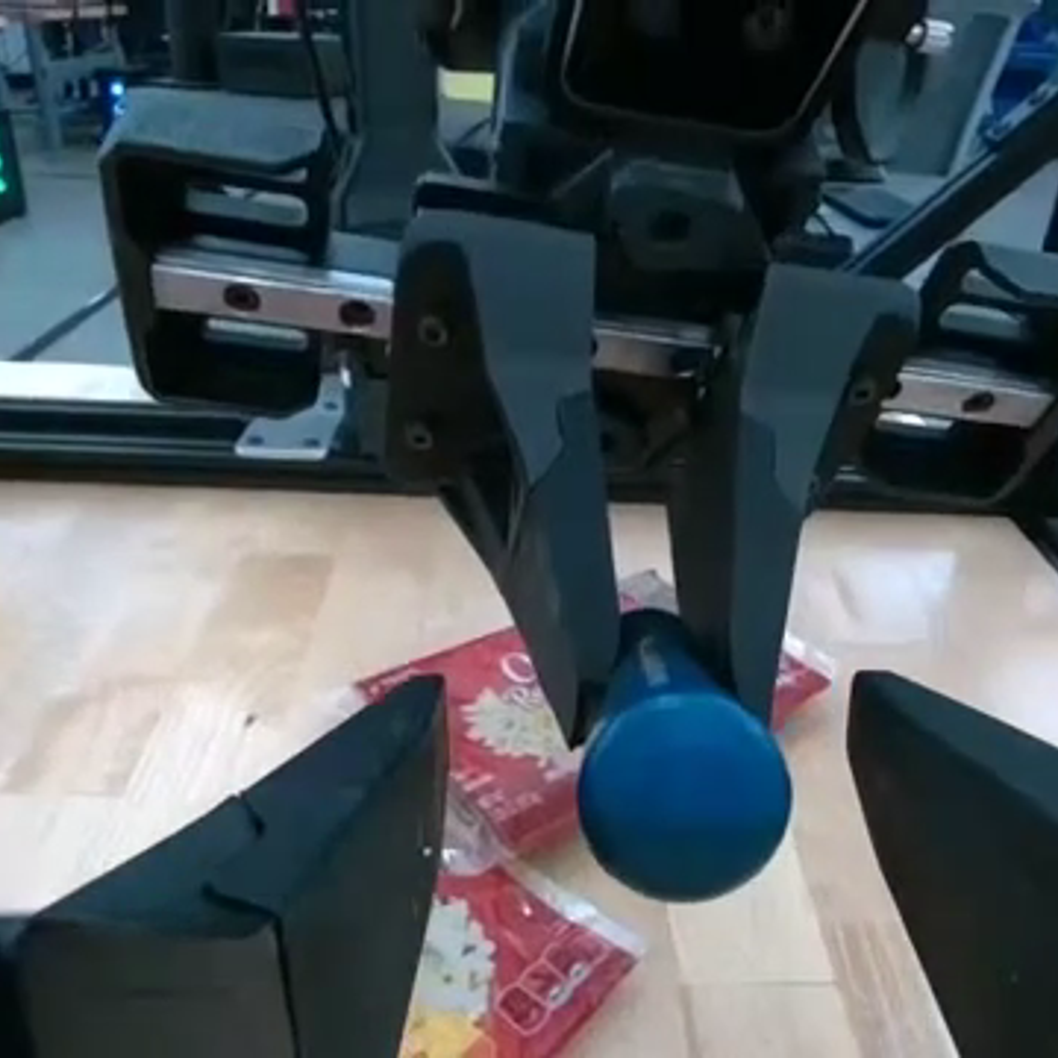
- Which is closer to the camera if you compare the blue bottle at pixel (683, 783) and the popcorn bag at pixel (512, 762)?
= blue bottle
